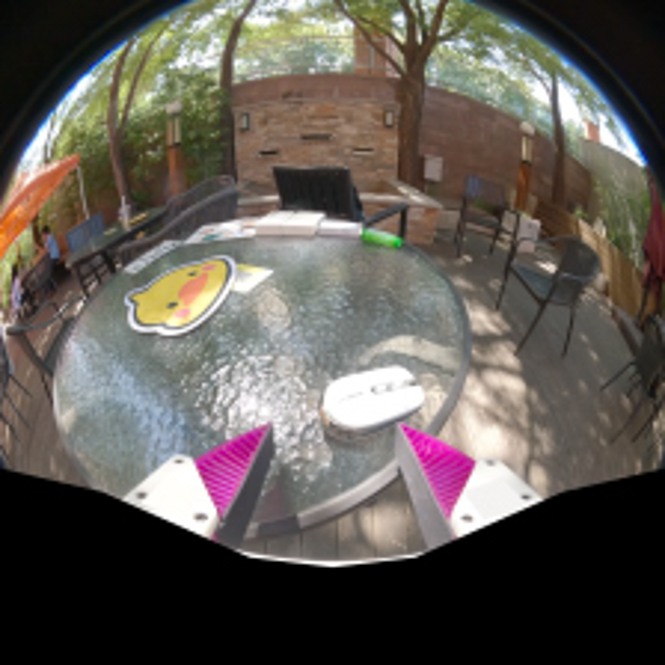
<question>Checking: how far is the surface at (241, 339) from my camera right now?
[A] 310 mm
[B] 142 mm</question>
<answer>[A] 310 mm</answer>
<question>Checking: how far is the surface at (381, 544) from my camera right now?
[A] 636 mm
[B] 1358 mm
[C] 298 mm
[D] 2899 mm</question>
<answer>[A] 636 mm</answer>
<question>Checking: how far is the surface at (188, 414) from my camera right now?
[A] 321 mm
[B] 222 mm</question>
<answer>[B] 222 mm</answer>
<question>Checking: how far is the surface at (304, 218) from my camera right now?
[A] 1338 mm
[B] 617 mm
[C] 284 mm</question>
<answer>[B] 617 mm</answer>
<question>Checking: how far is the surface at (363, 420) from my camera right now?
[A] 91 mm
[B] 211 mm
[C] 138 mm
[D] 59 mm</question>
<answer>[B] 211 mm</answer>
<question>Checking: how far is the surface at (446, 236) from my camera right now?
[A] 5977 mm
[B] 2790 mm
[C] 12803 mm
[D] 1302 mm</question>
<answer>[B] 2790 mm</answer>
